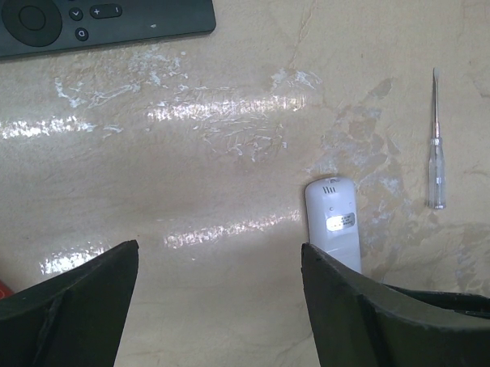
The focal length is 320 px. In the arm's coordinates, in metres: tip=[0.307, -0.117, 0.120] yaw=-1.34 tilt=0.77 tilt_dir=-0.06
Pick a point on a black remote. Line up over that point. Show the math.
Black remote: pixel (10, 28)
Where the gripper would land: (188, 212)
Offset right in the image: about -0.109 m
Offset up in the image: about 0.120 m
Image right, in the arm's axes = (cos(yaw), sin(yaw)) = (cos(-1.34), sin(-1.34)) = (0.229, -0.973)
Image up, in the arm's axes = (-sin(yaw), cos(yaw)) = (0.973, 0.229)
Move = offset right * image right + offset up * image up = -0.109 * (0.229, -0.973) + 0.120 * (0.973, 0.229) = (0.092, 0.134) m
New position = tip + move = (0.307, -0.117) + (0.092, 0.134) = (0.399, 0.017) m
Distance to move = sqrt(0.092^2 + 0.134^2) = 0.163 m
Lined up already (within 0.02 m)? 0.163 >= 0.02, so no
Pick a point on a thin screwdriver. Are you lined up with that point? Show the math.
Thin screwdriver: pixel (436, 162)
Where the gripper would land: (188, 212)
Offset right in the image: about 0.241 m
Offset up in the image: about 0.041 m
Image right, in the arm's axes = (cos(yaw), sin(yaw)) = (cos(-1.34), sin(-1.34)) = (0.229, -0.973)
Image up, in the arm's axes = (-sin(yaw), cos(yaw)) = (0.973, 0.229)
Move = offset right * image right + offset up * image up = 0.241 * (0.229, -0.973) + 0.041 * (0.973, 0.229) = (0.095, -0.225) m
New position = tip + move = (0.307, -0.117) + (0.095, -0.225) = (0.402, -0.342) m
Distance to move = sqrt(0.095^2 + (-0.225)^2) = 0.244 m
Lined up (within 0.02 m)? 0.244 >= 0.02, so no
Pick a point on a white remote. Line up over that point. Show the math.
White remote: pixel (330, 196)
Where the gripper would land: (188, 212)
Offset right in the image: about 0.115 m
Offset up in the image: about 0.012 m
Image right, in the arm's axes = (cos(yaw), sin(yaw)) = (cos(-1.34), sin(-1.34)) = (0.229, -0.973)
Image up, in the arm's axes = (-sin(yaw), cos(yaw)) = (0.973, 0.229)
Move = offset right * image right + offset up * image up = 0.115 * (0.229, -0.973) + 0.012 * (0.973, 0.229) = (0.038, -0.109) m
New position = tip + move = (0.307, -0.117) + (0.038, -0.109) = (0.345, -0.226) m
Distance to move = sqrt(0.038^2 + (-0.109)^2) = 0.115 m
Lined up already (within 0.02 m)? 0.115 >= 0.02, so no
